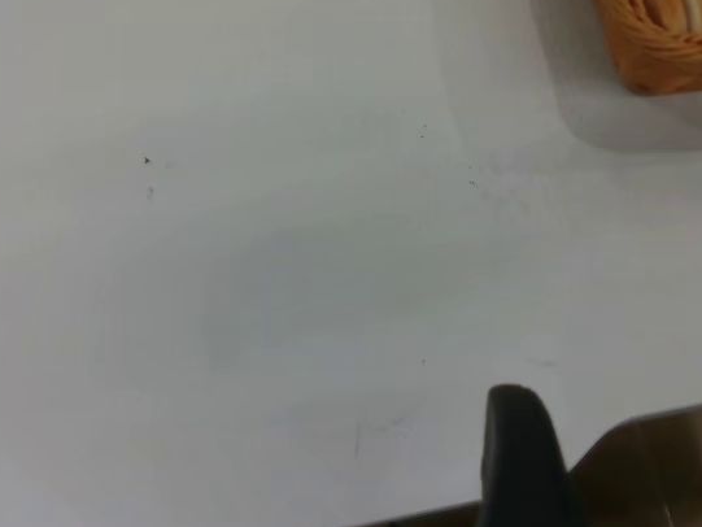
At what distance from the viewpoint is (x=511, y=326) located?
0.437 meters

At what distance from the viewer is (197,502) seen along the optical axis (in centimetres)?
41.1

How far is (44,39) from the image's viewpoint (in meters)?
0.522

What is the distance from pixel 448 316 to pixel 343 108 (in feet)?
0.488

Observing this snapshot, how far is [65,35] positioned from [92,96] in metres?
0.052

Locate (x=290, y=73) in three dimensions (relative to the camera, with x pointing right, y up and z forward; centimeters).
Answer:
(-3.9, 12.1, 50.5)

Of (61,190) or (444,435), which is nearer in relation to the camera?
(444,435)

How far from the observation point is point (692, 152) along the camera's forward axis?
1.549 feet

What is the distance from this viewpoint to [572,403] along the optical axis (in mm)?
421

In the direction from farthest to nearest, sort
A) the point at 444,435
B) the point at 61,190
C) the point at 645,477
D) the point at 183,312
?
the point at 645,477 → the point at 61,190 → the point at 183,312 → the point at 444,435

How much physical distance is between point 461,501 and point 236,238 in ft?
0.631

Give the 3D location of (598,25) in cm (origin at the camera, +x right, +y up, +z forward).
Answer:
(15.8, 15.2, 50.9)

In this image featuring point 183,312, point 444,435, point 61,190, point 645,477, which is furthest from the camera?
point 645,477

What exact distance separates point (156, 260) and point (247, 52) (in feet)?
0.493

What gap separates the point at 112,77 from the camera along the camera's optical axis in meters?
0.509

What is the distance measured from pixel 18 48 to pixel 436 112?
0.272m

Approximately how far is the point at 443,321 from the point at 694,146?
187 millimetres

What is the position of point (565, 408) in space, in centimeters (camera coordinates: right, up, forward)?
(11.3, -7.7, 42.0)

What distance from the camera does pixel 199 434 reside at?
0.423 metres

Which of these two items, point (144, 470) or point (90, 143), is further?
point (90, 143)

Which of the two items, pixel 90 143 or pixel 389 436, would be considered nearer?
pixel 389 436

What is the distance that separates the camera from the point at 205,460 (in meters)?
0.418

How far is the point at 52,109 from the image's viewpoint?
0.501m
